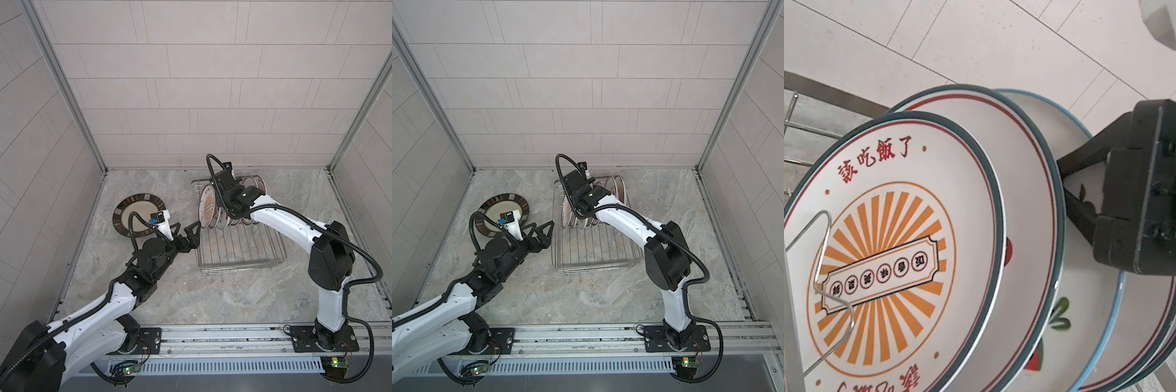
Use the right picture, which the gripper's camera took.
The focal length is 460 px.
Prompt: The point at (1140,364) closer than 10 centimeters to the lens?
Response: no

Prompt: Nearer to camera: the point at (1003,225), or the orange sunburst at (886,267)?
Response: point at (1003,225)

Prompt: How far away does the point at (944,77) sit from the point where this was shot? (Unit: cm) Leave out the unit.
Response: 62.6

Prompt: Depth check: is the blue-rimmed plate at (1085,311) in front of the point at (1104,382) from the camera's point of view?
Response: yes

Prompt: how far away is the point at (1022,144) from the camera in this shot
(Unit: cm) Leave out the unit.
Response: 26.0

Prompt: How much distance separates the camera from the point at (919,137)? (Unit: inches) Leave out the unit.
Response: 11.5

